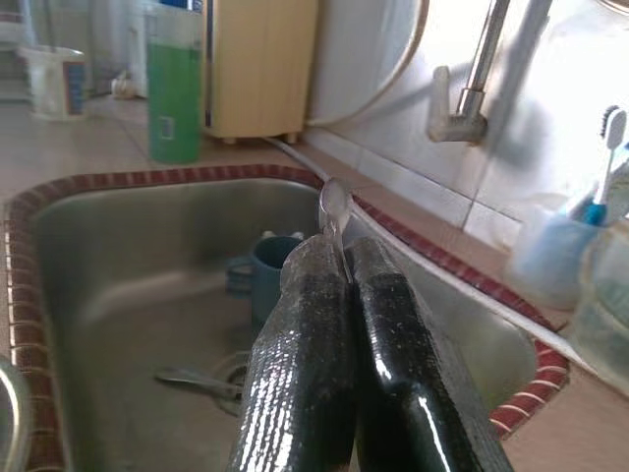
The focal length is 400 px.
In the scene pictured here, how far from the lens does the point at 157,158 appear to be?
0.49 metres

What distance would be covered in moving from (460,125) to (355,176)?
191mm

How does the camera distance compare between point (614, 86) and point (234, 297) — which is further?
point (234, 297)

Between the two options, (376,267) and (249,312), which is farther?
(249,312)

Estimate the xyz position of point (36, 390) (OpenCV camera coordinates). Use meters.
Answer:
(-0.143, 0.083, 0.201)

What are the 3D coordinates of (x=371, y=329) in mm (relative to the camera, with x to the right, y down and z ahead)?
(9, 16, 64)

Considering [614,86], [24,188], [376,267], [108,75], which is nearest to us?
[376,267]

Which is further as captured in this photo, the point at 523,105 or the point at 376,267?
the point at 523,105

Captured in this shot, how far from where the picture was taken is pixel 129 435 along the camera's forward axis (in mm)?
345

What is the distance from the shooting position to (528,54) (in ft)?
1.25

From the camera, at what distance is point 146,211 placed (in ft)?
1.52

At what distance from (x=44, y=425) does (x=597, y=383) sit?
1.070 ft

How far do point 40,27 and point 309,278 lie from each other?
861 mm

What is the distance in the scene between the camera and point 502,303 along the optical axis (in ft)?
1.11

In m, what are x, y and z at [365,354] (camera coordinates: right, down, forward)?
(0.008, 0.020, 0.063)

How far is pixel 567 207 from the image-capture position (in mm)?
309

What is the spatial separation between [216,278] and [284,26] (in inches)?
14.19

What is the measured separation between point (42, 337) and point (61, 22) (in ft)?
2.29

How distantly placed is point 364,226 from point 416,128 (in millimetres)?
148

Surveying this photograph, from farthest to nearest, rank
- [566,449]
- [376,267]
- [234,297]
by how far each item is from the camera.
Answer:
[234,297] → [566,449] → [376,267]

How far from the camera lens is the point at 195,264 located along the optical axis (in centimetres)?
52.6

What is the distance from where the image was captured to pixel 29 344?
22.5 centimetres

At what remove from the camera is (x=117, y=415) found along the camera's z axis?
35.9 cm
